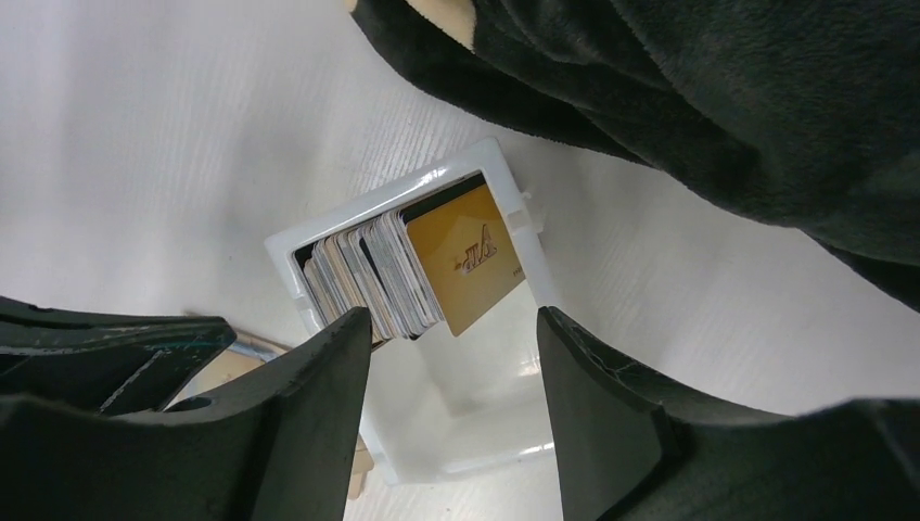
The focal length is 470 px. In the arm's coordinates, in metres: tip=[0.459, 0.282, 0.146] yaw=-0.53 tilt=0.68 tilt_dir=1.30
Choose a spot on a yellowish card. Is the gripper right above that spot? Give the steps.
Yellowish card: at (458, 233)
Going straight down, the gripper lands at: (484, 267)
Gap right in the image ≈ -0.011 m
Gap up in the image ≈ 0.015 m
Image right, in the arm's axes = (cos(yaw), sin(yaw)) = (cos(-0.53), sin(-0.53)) = (0.863, -0.506)
Image up, in the arm's axes = (-sin(yaw), cos(yaw)) = (0.506, 0.863)
Move = gap right * image right + gap up * image up = -0.011 * (0.863, -0.506) + 0.015 * (0.506, 0.863) = (-0.002, 0.019) m
Target = tip + move = (0.459, 0.282) + (-0.002, 0.019) = (0.457, 0.301) m
Length of the move = sqrt((-0.002)^2 + 0.019^2) = 0.019 m
Lined up (within 0.02 m)? 0.019 < 0.02, so yes
